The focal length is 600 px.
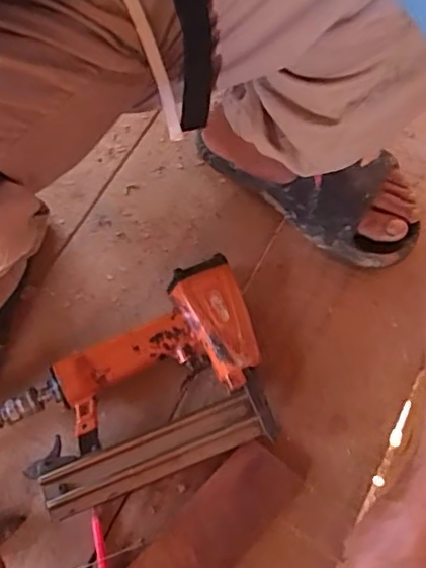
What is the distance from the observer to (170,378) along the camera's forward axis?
57.3cm

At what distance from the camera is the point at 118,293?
2.026 feet

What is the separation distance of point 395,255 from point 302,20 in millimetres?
294

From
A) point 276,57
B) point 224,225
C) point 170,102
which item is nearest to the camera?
point 276,57

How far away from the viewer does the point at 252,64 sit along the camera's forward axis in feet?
1.364

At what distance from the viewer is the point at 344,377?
0.586m

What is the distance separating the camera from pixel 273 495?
52.6 centimetres

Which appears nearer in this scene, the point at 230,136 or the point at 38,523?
the point at 38,523

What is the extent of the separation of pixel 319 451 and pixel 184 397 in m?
0.133

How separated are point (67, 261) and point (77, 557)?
29.1 cm

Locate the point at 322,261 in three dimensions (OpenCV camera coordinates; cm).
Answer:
(11.3, -2.3, 63.1)

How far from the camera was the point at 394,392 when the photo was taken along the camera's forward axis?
0.577 meters

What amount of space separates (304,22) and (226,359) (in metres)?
0.290

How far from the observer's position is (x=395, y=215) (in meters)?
0.615

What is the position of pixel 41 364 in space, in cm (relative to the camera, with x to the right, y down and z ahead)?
(-17.0, 8.0, 58.0)

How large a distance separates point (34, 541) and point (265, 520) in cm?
20.2

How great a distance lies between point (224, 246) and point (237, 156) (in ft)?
0.315

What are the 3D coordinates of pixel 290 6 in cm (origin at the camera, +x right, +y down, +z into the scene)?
(4.7, -17.1, 37.0)

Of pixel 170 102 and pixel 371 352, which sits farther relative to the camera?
pixel 371 352

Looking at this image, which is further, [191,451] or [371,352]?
[371,352]

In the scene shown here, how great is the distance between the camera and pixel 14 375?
0.572 metres

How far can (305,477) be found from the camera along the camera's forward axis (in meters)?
0.540

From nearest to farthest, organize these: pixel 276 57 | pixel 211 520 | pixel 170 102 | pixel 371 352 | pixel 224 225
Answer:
pixel 276 57, pixel 170 102, pixel 211 520, pixel 371 352, pixel 224 225
